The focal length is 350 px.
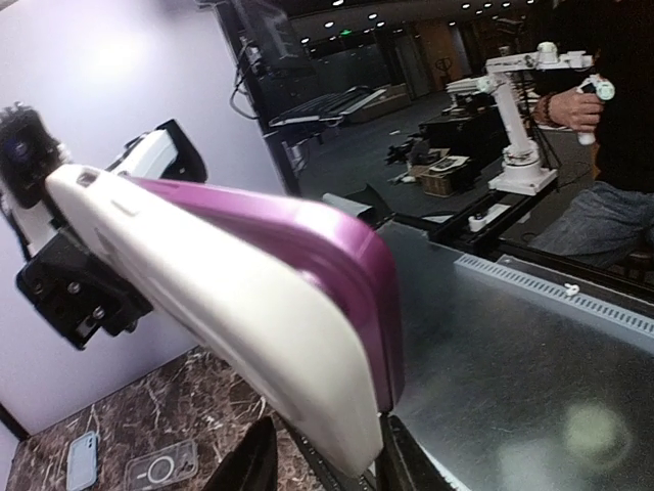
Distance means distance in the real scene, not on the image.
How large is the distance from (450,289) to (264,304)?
2.112 ft

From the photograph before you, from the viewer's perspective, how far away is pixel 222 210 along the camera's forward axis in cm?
6.1

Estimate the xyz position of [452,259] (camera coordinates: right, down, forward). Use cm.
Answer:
(28.8, 2.6, 72.1)

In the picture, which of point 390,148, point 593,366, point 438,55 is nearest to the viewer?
point 593,366

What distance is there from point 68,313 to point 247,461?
6.63 inches

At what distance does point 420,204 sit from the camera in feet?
9.770

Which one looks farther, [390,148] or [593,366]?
[390,148]

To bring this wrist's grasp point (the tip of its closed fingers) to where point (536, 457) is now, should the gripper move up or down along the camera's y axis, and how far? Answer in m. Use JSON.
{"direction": "down", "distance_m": 0.185}

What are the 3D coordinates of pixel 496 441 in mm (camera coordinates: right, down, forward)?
(213, 232, 340)

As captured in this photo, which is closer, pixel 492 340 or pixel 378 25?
pixel 492 340

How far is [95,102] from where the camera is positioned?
606 mm

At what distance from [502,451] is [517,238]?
50.7 cm

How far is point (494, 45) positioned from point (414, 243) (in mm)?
6279

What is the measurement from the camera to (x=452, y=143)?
3.310 metres

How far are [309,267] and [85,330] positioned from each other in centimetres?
19.1

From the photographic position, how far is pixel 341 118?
0.712 m

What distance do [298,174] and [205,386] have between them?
528mm

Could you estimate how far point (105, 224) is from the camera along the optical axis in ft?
0.241

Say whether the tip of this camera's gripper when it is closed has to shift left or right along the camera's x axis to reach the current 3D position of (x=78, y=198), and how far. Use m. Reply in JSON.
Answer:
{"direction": "left", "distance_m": 0.074}

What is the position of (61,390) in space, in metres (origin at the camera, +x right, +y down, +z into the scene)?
(-0.677, 0.376, 0.699)

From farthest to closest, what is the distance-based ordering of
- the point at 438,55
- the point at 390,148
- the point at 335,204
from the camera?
the point at 438,55, the point at 390,148, the point at 335,204

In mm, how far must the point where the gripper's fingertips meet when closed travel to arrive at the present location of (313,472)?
389

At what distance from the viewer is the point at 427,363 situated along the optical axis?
49.8cm

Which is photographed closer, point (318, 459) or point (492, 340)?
point (318, 459)

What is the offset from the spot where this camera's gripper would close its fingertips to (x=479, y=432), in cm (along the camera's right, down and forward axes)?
(19.6, 17.4, 26.8)

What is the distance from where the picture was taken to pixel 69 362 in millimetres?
698

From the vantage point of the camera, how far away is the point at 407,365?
511 millimetres
